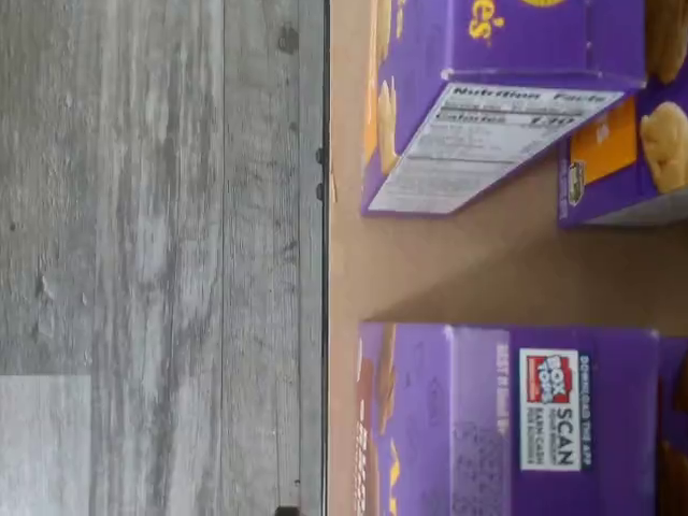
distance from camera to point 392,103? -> approx. 8.6 inches
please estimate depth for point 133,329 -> approx. 15.4 inches
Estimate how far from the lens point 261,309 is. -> approx. 15.7 inches
